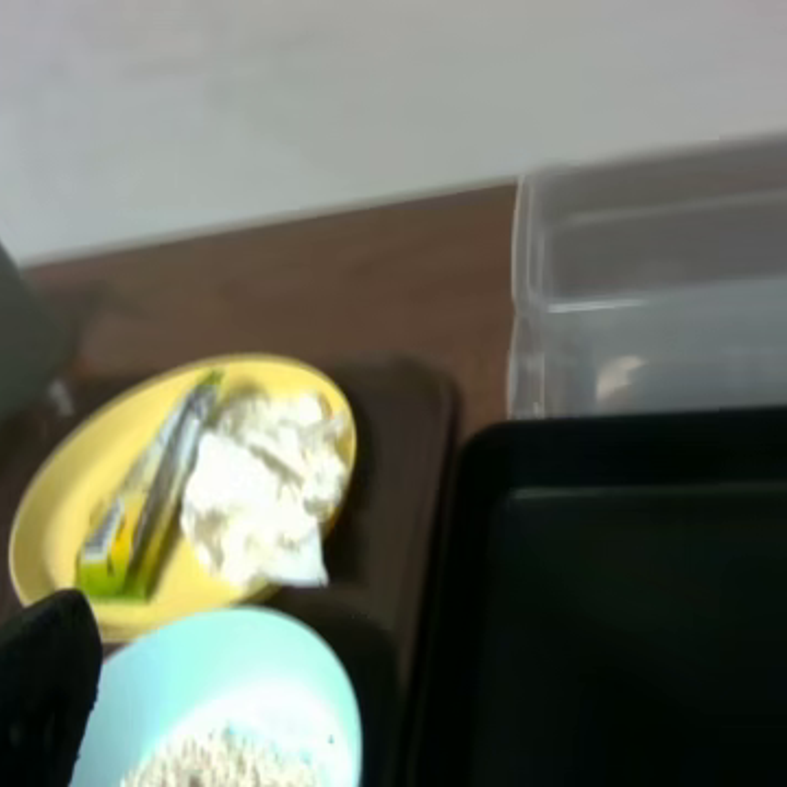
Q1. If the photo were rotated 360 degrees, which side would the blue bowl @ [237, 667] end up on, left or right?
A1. Left.

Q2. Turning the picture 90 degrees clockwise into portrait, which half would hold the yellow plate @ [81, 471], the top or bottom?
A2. Top.

